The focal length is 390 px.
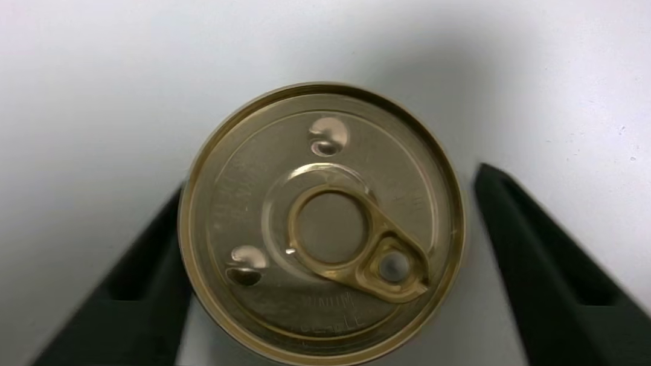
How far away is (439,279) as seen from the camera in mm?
93

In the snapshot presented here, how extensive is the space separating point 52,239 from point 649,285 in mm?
196

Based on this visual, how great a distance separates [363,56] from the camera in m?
0.14

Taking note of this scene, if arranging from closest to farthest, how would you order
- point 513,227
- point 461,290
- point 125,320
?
point 125,320
point 513,227
point 461,290

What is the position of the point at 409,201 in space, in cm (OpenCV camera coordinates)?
(2.0, 0.5, 9.5)

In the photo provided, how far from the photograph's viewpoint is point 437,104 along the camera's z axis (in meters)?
0.13

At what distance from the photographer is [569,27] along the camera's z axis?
0.456 feet

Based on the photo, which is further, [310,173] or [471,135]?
[471,135]

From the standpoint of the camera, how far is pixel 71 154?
13.2 cm

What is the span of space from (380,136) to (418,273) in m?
0.03

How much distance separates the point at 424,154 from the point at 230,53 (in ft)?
0.26

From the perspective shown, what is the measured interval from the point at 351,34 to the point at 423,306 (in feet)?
0.31

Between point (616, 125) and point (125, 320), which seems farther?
point (616, 125)

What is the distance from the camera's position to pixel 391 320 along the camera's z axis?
0.09 metres

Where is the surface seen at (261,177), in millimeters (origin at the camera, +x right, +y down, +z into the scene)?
(-16, -1, 96)

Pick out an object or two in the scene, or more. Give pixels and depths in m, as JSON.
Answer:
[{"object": "squat round can", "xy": [323, 225], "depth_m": 0.095}]

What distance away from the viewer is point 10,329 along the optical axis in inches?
4.85

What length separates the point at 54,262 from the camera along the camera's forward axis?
12.6 cm
